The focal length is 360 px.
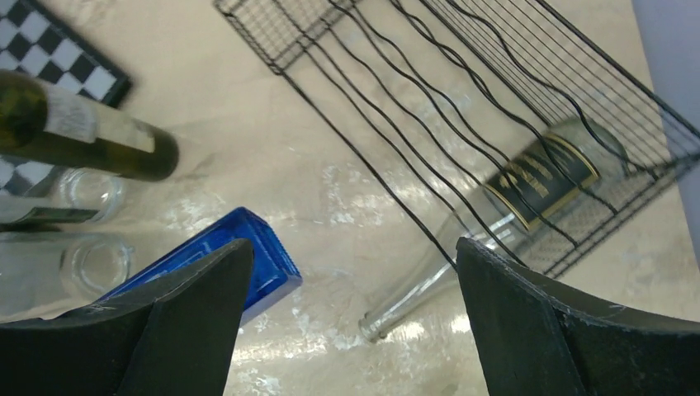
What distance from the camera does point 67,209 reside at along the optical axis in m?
0.412

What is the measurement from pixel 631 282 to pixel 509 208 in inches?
7.32

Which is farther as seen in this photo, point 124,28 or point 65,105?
point 124,28

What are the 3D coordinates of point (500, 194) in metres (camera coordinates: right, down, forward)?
(0.133, -0.008, 0.331)

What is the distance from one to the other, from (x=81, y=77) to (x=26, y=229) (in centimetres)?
22.1

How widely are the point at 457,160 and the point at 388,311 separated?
0.625 feet

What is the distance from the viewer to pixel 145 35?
1.655 feet

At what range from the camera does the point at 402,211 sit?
1.403ft

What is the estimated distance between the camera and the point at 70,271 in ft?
1.430

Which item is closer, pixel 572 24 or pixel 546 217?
pixel 546 217

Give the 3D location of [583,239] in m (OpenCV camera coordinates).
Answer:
(0.227, 0.037, 0.357)

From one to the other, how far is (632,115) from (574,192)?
0.167 meters

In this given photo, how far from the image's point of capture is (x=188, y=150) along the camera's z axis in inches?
18.85

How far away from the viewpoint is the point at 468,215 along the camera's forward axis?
354mm

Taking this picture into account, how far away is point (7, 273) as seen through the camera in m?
0.338

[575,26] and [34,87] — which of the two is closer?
[34,87]

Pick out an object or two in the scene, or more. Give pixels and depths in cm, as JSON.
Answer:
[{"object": "wine rack", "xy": [496, 74], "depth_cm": 42.0}]

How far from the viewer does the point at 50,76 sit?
19.64 inches
